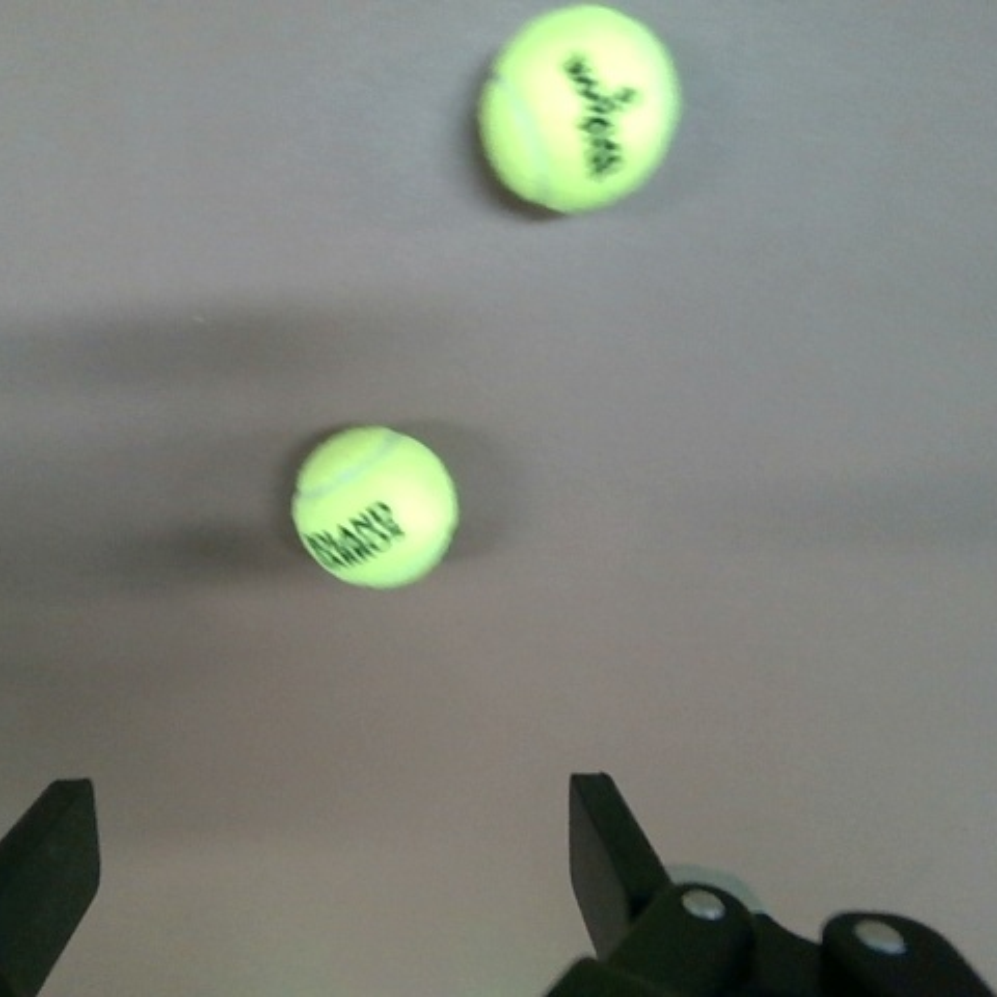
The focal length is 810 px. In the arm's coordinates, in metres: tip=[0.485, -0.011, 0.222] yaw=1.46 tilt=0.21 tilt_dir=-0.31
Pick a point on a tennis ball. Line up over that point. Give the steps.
Tennis ball: at (582, 94)
Going straight down, the gripper lands at: (372, 517)
Offset right in the picture: about 0.074 m
Offset up in the picture: about 0.152 m
Picture right, in the arm's axes = (cos(yaw), sin(yaw)) = (cos(1.46), sin(1.46)) = (0.111, 0.994)
Picture up, in the arm's axes = (-sin(yaw), cos(yaw)) = (-0.994, 0.111)
Move = offset right * picture right + offset up * picture up = 0.074 * (0.111, 0.994) + 0.152 * (-0.994, 0.111) = (-0.143, 0.090) m
New position = tip + move = (0.485, -0.011) + (-0.143, 0.090) = (0.342, 0.079) m
Distance to move = sqrt((-0.143)^2 + 0.090^2) = 0.169 m
Lined up to begin with (within 0.02 m)? 0.169 >= 0.02, so no
